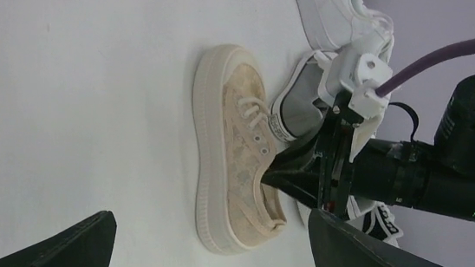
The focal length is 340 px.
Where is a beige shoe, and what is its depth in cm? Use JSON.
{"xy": [239, 211], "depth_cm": 34.2}
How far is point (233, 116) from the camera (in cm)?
36.6
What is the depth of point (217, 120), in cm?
37.4
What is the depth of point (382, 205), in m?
0.61
